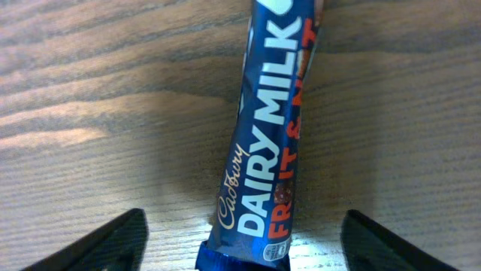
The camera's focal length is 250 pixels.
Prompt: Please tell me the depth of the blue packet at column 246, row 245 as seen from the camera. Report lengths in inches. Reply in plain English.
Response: Seen from the camera, the blue packet at column 246, row 245 lies at a depth of 4 inches.

